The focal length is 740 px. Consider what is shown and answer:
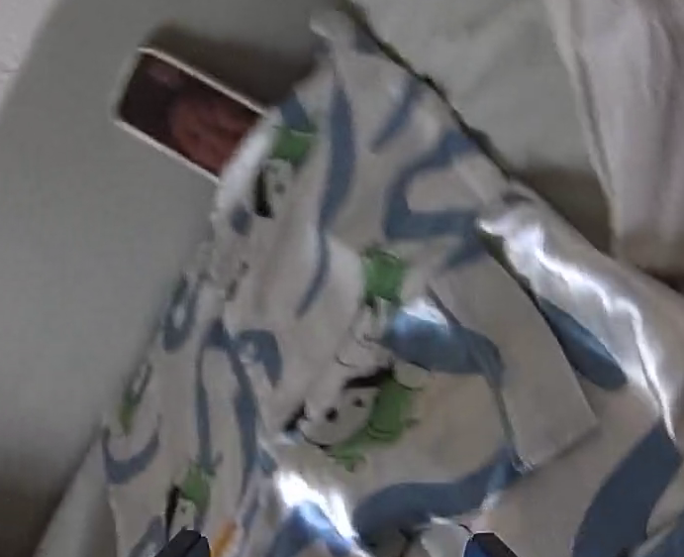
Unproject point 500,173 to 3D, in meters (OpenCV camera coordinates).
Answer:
(0.079, -0.054, 0.362)

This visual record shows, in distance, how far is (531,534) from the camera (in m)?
0.24

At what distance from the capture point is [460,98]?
1.354 feet

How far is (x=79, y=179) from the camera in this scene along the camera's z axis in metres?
0.70

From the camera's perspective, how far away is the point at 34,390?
80.0 centimetres

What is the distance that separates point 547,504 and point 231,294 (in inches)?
14.63

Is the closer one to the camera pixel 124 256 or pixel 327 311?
pixel 327 311

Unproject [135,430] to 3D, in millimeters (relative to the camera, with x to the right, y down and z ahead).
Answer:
(-192, 137, 651)

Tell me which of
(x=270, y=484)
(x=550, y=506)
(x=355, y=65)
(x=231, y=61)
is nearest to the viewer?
(x=550, y=506)

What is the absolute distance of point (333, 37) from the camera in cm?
58.5

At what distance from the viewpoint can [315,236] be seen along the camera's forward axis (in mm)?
505

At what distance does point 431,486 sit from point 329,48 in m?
0.44

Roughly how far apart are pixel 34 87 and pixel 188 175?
188 mm

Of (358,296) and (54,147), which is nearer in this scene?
(358,296)

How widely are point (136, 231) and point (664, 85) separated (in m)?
0.58

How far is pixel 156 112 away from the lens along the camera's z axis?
65.8cm

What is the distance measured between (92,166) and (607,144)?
1.845 ft

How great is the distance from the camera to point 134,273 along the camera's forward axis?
73.4 cm

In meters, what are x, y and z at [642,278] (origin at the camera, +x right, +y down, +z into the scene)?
(0.103, -0.002, 0.239)

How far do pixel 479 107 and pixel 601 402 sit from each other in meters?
0.20

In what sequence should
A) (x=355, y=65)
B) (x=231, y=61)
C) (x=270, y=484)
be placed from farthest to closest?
(x=231, y=61), (x=355, y=65), (x=270, y=484)

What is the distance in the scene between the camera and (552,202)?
0.32 metres
